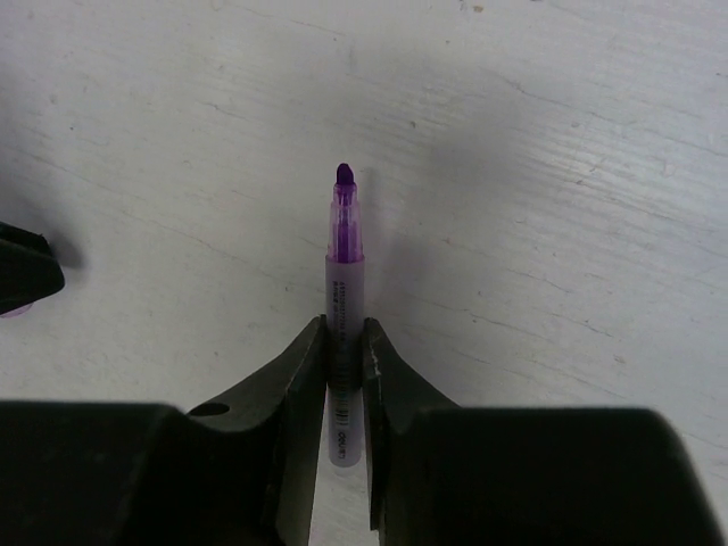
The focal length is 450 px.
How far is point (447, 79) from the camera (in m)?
0.127
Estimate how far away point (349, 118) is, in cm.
13.7
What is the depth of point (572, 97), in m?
0.121
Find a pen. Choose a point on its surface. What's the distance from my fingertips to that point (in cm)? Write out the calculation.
Where the fingertips would meet: pixel (345, 329), depth ≈ 14.9 cm
Pen: pixel (345, 258), depth ≈ 12.1 cm
Ahead = object depth − fingertip depth = 12.1 − 14.9 = -2.8 cm
Right of the fingertips ≈ 0.1 cm
Down from the fingertips ≈ -2.2 cm
Distance = √(ahead² + right² + down²) = √((-2.8)² + 0.1² + (-2.2)²) = 3.6 cm
